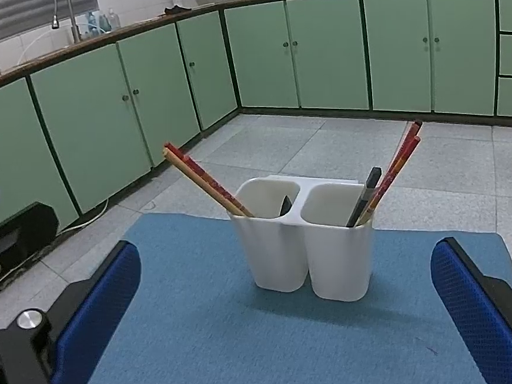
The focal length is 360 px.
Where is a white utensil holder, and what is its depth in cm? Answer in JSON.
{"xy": [296, 243], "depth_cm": 36.8}
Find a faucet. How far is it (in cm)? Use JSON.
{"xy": [54, 25], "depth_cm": 147.6}
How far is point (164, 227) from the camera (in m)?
0.56
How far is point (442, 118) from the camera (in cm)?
192.1
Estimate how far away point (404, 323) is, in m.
0.34
